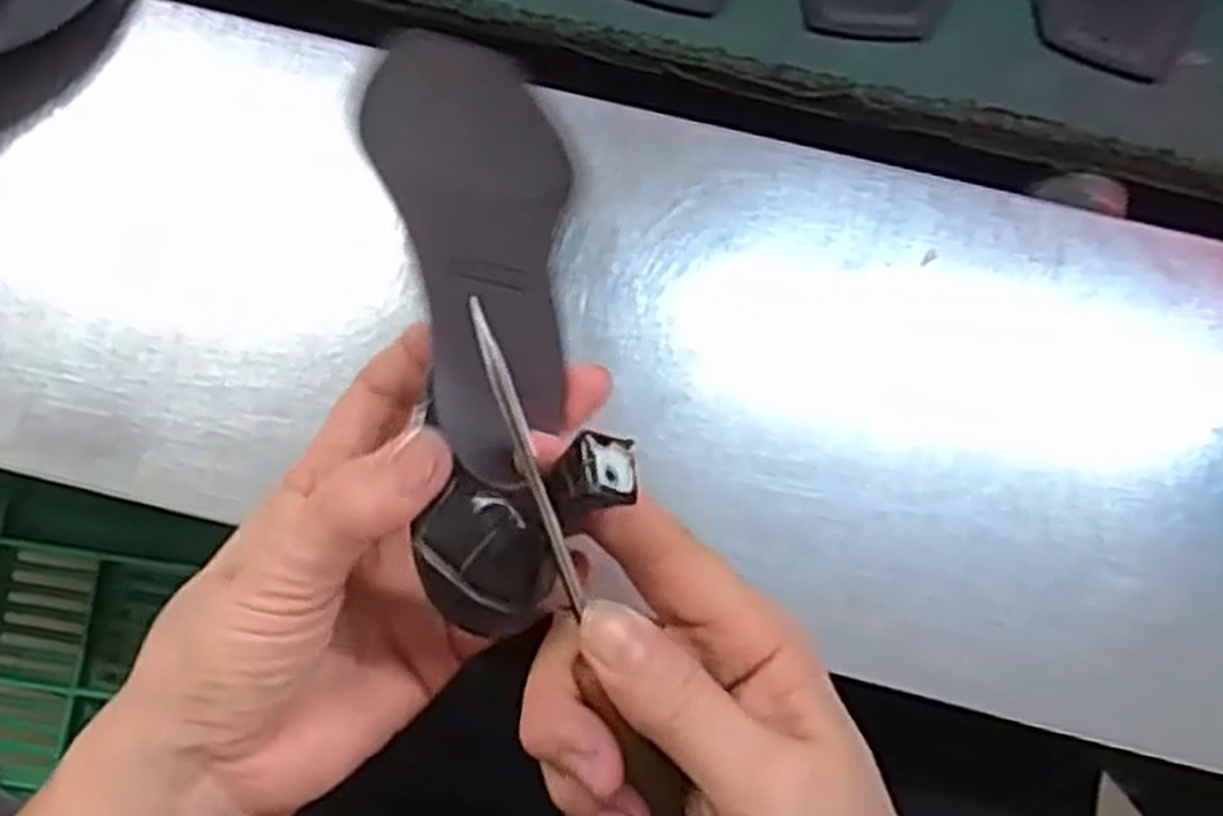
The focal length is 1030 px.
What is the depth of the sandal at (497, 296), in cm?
31.5
